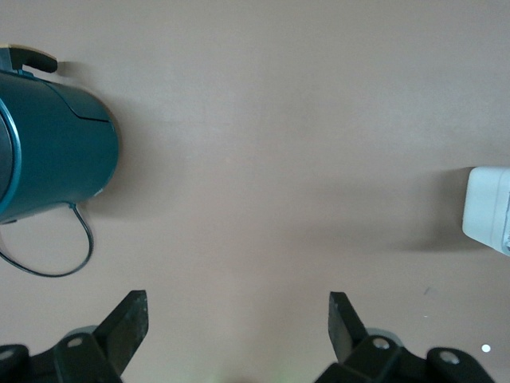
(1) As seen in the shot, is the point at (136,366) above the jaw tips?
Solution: no
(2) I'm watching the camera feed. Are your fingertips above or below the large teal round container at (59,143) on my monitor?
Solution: below
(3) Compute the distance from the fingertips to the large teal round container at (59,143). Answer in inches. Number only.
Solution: 16.3
